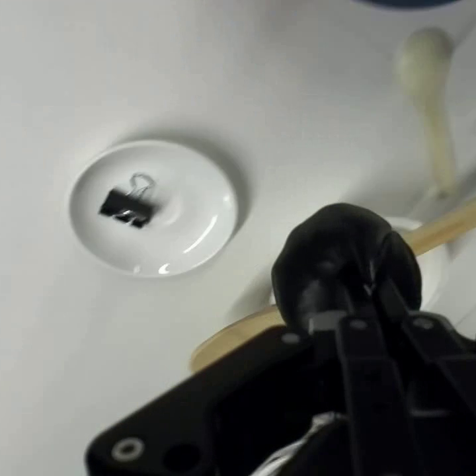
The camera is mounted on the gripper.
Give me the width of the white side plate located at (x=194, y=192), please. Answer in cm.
Approximately 12.6 cm.
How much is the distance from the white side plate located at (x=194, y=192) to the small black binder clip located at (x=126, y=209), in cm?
5.2 cm or so.
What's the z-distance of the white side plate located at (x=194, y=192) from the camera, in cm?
The camera is 37.5 cm from the white side plate located at (x=194, y=192).
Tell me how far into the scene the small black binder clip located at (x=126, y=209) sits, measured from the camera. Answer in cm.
It's 36.4 cm away.
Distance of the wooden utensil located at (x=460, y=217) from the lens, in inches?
The camera is 15.6 in from the wooden utensil located at (x=460, y=217).
